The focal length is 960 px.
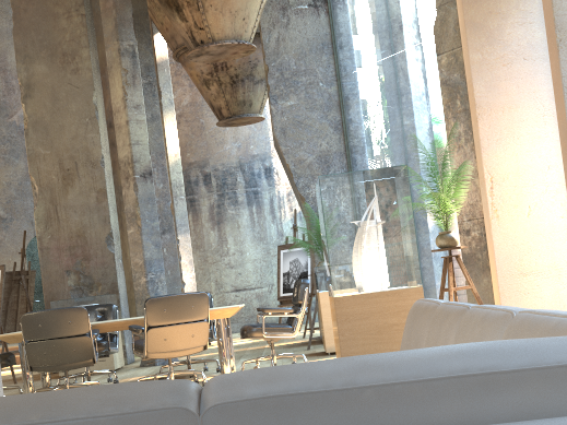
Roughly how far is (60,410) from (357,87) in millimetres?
25046

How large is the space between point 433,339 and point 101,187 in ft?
36.3

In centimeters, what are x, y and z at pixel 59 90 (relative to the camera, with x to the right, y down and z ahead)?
(-320, -175, 1365)

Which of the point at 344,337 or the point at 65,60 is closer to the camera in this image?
the point at 344,337

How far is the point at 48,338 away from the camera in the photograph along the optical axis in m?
8.55

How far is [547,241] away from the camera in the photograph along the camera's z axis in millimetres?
6557

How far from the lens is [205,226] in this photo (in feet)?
65.5

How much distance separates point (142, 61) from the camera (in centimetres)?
1469

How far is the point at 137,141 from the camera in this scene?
12.8m

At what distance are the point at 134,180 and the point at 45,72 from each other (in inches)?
93.5

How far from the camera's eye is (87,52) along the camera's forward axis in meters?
13.7

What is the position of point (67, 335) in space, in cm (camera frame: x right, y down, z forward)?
(-197, 112, 857)

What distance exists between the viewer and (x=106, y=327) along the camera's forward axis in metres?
9.13

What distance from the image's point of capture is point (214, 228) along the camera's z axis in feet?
65.5

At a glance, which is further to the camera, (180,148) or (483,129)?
(180,148)

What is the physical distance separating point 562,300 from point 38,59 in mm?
9364

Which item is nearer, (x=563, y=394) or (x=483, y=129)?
(x=563, y=394)

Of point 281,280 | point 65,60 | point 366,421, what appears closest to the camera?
point 366,421

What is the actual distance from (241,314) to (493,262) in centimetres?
1354

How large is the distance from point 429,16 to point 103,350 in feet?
27.8

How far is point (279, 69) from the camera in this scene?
13.1 meters

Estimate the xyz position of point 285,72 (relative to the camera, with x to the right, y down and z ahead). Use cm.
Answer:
(2, -187, 1314)

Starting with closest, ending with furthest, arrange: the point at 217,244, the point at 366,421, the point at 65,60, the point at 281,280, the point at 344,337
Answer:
the point at 366,421
the point at 344,337
the point at 65,60
the point at 281,280
the point at 217,244
